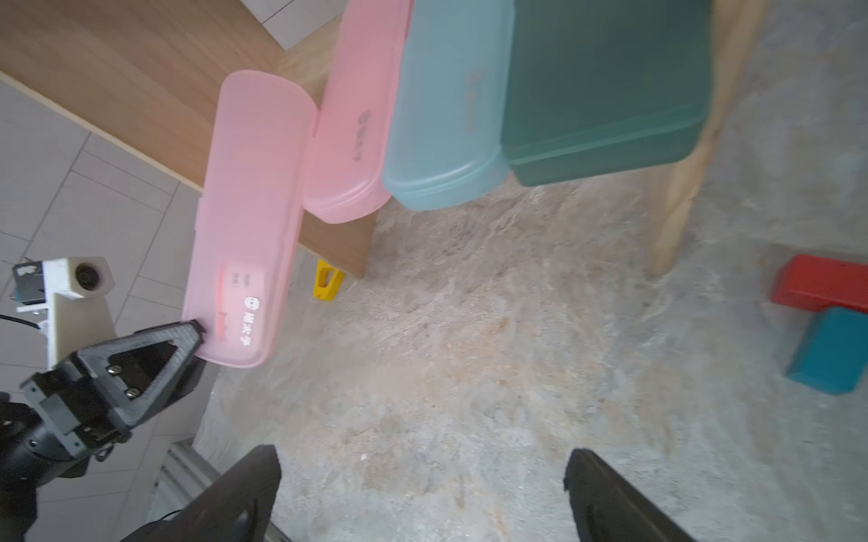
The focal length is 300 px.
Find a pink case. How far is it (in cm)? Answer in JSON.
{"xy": [248, 219], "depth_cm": 23.7}
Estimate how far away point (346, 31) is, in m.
0.261
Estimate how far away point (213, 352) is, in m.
0.252
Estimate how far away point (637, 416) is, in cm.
26.7
